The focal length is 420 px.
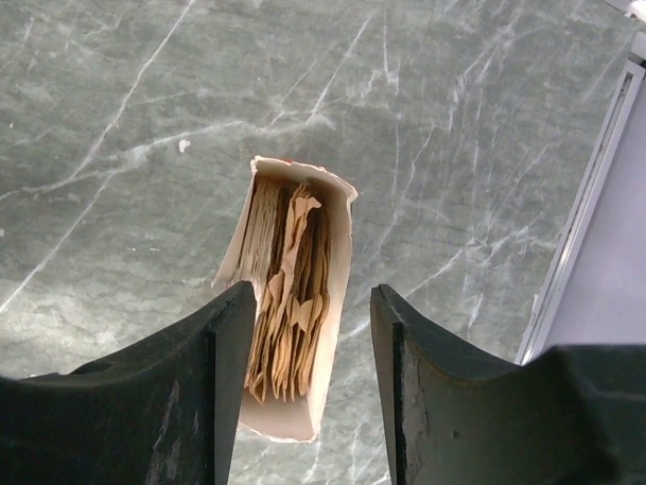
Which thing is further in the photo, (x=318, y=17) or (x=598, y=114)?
(x=598, y=114)

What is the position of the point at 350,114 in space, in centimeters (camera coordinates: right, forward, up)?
(2.2, 33.4, 10.3)

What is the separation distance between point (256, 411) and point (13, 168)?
0.793ft

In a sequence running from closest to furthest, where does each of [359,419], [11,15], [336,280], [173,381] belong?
1. [173,381]
2. [336,280]
3. [11,15]
4. [359,419]

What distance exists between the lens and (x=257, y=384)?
0.230 m

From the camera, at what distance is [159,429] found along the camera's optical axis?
0.220 ft

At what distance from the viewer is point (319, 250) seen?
9.42 inches

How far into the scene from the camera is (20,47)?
0.286 m

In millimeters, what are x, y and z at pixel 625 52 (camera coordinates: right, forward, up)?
(280, 377, 176)

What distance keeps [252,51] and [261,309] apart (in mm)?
204

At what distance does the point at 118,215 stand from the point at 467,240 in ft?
0.937

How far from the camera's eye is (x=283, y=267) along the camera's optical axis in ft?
0.670

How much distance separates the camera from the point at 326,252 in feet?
0.779

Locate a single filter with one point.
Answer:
[289,295]

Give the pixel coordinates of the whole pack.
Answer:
(339, 242)

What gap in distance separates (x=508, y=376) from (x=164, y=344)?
0.071 m

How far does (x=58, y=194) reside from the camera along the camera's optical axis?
0.986 ft

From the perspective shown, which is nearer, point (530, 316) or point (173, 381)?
point (173, 381)

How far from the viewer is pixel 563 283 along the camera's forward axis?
40.7cm
